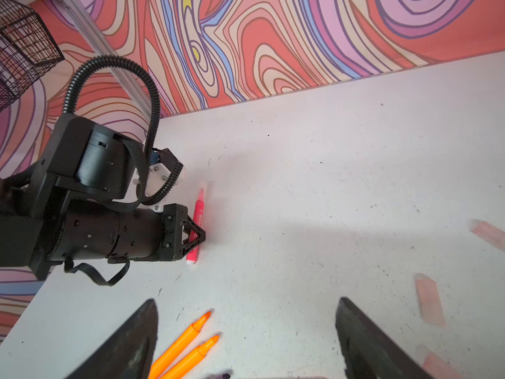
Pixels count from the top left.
### how far is the pink pen seen at (x=197, y=209) in front of gripper along the direction its pointing
A) 28 cm
B) 15 cm
C) 4 cm
D) 8 cm
A) 28 cm

### How should the TCP move vertically in its camera image, up or down, to point straight at the orange pen seen at (x=168, y=357)?
A) up
B) down
B) down

### Suppose you drive the end effector forward by 13 cm. Would you still come up short of the orange pen seen at (x=168, y=357)?
A) No
B) Yes
A) No

### To center the gripper on the orange pen seen at (x=168, y=357), go left or right?
A) right
B) left
B) left

